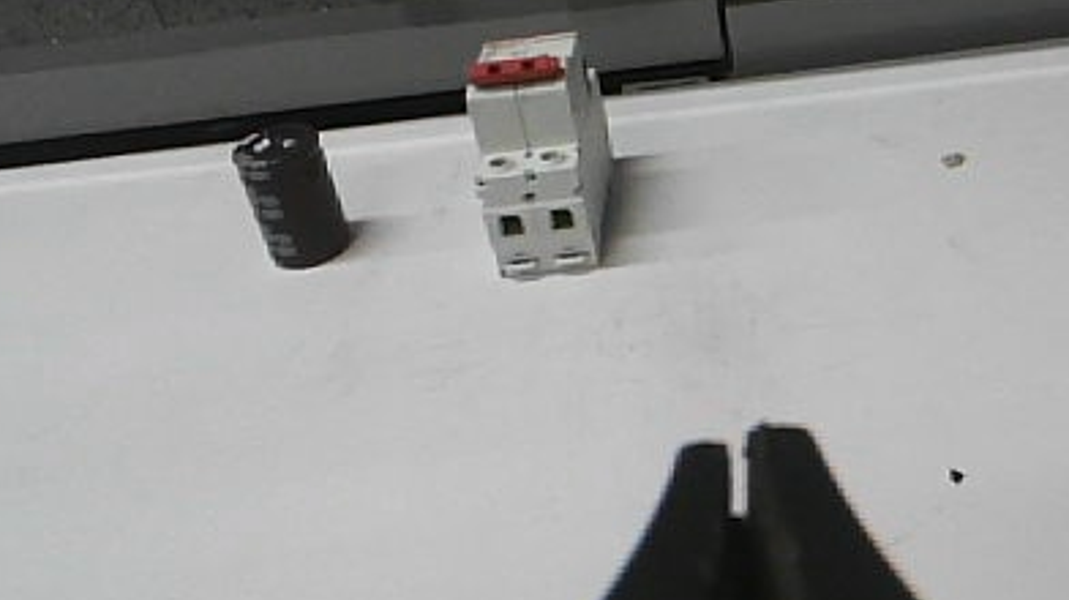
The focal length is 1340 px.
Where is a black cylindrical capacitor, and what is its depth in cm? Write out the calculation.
Location: (279, 162)
Edges: (268, 128), (320, 263)
Span in pixels = √((320 - 268)² + (263 - 128)²) = 145 px
Actual span ≈ 5.3 cm
Distance = focal length × actual span / span in pixels = 1340 × 5.3 / 145 = 49.0 cm
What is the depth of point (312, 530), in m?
0.38
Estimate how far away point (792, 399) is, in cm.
39.5
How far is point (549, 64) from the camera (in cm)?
45.0
